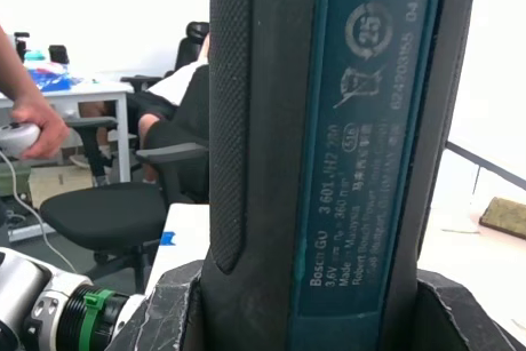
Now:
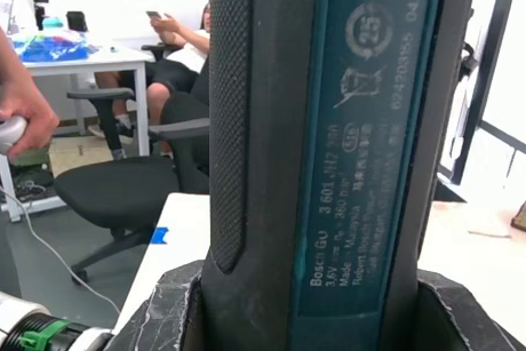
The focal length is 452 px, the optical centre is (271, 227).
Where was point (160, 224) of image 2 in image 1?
[167, 229]
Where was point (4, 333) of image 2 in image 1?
[66, 296]
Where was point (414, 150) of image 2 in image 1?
on the gripper
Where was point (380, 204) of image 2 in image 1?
on the gripper
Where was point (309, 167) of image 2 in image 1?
on the gripper
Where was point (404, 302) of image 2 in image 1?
on the gripper
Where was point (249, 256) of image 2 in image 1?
on the gripper
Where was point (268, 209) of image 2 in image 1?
on the gripper
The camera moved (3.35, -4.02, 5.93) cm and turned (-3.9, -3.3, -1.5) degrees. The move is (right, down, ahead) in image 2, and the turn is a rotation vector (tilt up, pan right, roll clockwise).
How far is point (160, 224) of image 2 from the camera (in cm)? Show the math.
Match in image 1: (167, 229)
Lens distortion: small
Corrected for the turn = (167, 229) rotated by (3.9, 3.3, 1.5) degrees = (194, 196)
Disparity in x = 194 - 160 = 34 px
Pixels from centre = 194 - 271 = -77 px
Depth = (focal length · move right - pixels from centre · move ahead) / disparity = (452 · 3.35 - (-77) · 5.93) / 34 = (1514.2 - (-456.61)) / 34 = 1970.81 / 34 = 58.0 cm
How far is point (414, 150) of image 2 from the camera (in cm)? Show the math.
Match in image 1: it moves with the camera, so can't triangulate
Depth by eye ≈ 6.0 cm
